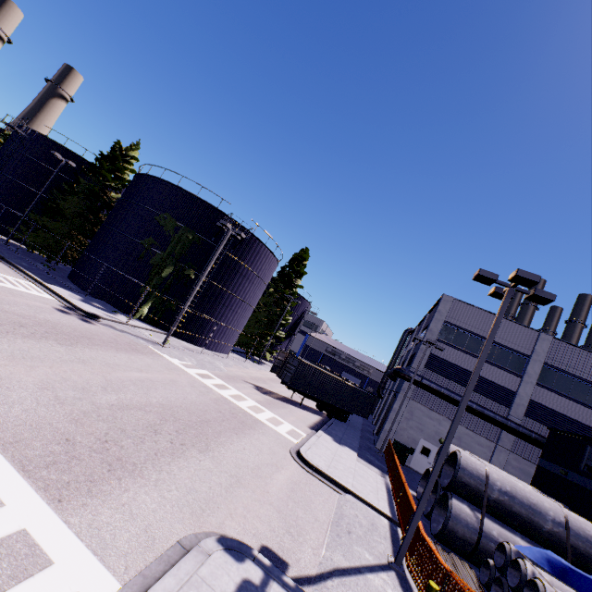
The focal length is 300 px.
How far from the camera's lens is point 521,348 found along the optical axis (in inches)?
989

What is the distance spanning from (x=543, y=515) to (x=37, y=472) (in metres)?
18.0

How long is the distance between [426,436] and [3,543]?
2688 cm

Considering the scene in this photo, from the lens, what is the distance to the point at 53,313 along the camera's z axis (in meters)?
16.2

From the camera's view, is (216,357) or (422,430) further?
(216,357)

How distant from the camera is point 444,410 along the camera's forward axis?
25.2m

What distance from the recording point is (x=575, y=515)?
12.9m

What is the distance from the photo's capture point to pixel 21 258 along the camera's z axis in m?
26.0

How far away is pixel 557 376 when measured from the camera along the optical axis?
24.1 meters

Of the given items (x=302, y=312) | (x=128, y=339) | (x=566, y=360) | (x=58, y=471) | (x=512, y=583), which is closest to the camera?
(x=58, y=471)

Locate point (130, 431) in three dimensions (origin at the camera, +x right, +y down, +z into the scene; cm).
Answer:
(-503, 413, 902)

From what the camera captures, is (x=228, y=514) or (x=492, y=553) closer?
(x=228, y=514)

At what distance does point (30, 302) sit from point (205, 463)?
46.4 ft

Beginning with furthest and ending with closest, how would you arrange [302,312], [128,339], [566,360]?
[302,312] > [566,360] > [128,339]

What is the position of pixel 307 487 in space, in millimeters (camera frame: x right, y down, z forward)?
(450, 7472, 11523)

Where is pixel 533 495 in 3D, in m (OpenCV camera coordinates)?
(10.56, 8.87, 13.17)

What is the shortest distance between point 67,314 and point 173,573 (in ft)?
56.1

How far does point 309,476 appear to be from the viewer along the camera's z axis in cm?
1264

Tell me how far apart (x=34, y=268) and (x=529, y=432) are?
136 ft

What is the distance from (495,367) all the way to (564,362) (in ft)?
16.8

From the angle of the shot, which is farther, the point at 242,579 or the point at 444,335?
the point at 444,335

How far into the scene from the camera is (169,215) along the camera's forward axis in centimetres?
2666

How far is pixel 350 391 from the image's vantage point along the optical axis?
2873 cm
